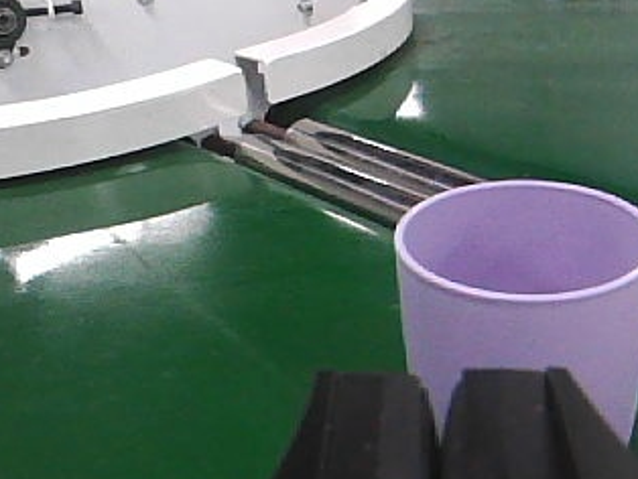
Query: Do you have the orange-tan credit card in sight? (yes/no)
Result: no
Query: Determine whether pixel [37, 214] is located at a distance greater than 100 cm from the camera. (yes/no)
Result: no
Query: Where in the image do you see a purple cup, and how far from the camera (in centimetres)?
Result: [527, 301], 25 cm
